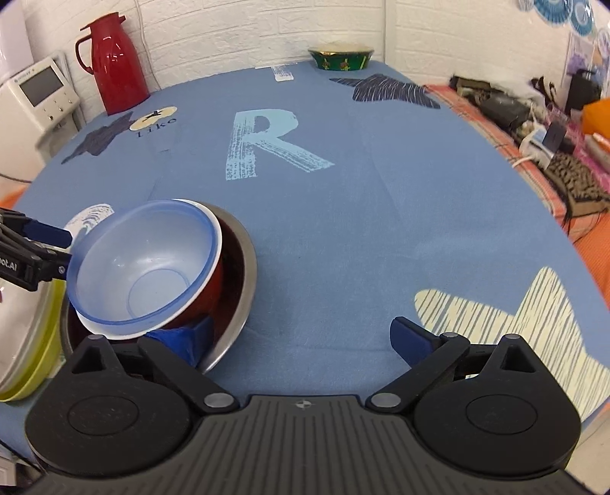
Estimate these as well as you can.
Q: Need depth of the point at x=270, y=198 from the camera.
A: 10.5 in
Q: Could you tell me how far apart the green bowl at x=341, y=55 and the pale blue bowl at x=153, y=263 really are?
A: 24.3 in
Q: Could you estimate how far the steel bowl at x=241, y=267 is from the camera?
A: 6.0 in
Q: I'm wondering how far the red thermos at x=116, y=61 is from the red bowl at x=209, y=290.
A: 30.4 in
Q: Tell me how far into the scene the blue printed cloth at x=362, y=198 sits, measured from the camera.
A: 10.1 in
